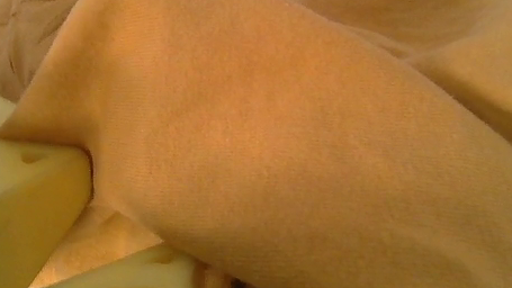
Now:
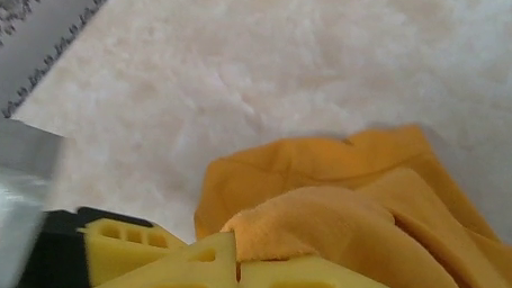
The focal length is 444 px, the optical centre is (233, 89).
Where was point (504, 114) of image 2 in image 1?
out of view
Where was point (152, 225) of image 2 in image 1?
moved
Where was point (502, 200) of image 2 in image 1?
out of view
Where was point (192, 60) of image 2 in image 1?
out of view
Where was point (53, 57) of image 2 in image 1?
out of view
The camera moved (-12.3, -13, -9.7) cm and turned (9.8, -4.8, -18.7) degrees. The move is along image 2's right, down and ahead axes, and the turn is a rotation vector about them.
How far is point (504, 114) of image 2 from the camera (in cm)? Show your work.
Match in image 1: out of view, so can't triangulate
Depth by eye ≈ 35.5 cm
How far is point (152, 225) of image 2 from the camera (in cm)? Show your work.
Match in image 1: it moved, so can't triangulate
Depth by eye ≈ 22.9 cm
